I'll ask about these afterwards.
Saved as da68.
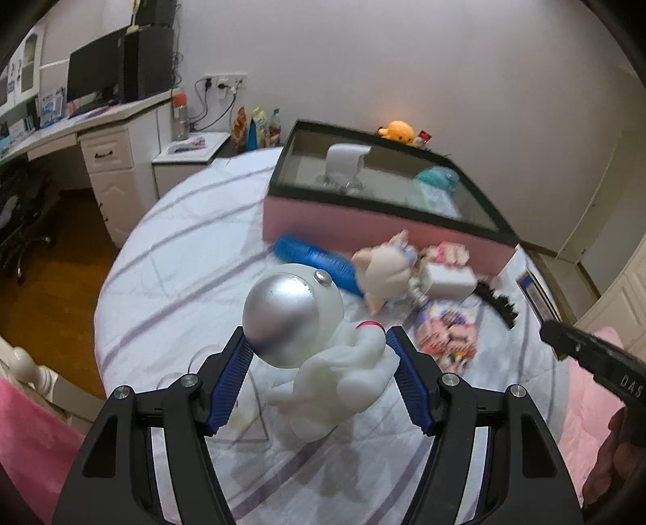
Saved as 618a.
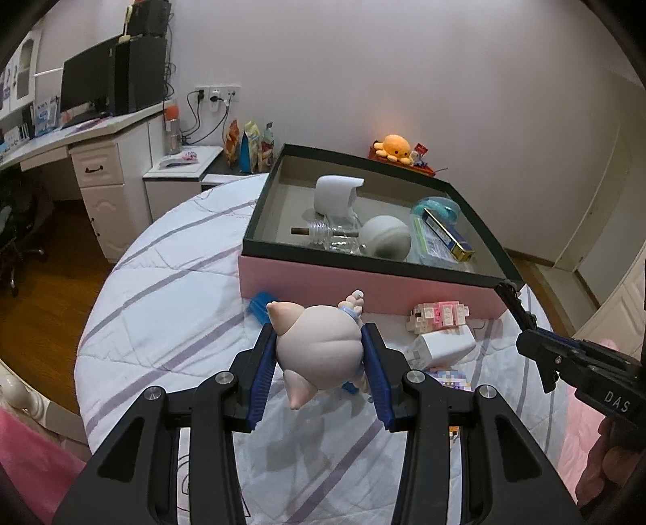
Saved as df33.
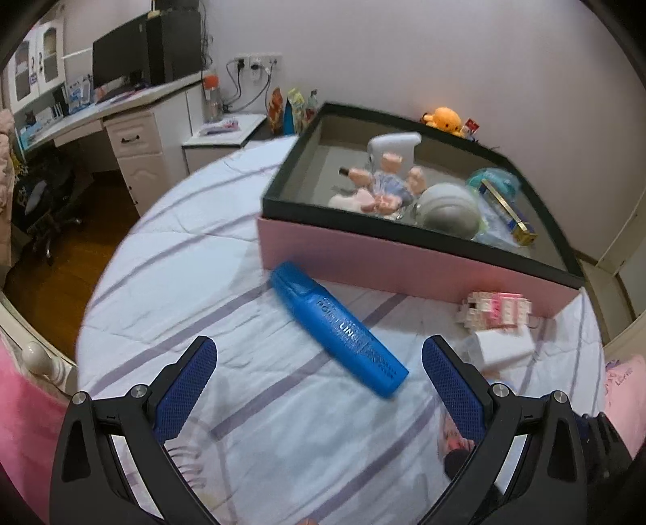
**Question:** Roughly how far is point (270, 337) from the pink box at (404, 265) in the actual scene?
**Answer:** Approximately 90mm

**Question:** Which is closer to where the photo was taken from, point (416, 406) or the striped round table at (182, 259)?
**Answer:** Point (416, 406)

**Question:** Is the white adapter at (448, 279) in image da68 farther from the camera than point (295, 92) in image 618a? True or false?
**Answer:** False

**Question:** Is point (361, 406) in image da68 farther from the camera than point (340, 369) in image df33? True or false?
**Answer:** False

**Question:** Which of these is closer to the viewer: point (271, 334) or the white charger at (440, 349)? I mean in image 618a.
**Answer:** Point (271, 334)

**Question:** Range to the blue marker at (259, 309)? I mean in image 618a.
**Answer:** Approximately 178mm

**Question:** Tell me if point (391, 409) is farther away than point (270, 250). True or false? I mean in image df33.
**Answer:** False

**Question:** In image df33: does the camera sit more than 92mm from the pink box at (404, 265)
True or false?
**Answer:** True

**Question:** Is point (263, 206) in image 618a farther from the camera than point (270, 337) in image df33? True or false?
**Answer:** True

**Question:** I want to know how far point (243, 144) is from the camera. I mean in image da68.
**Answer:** Approximately 1047mm

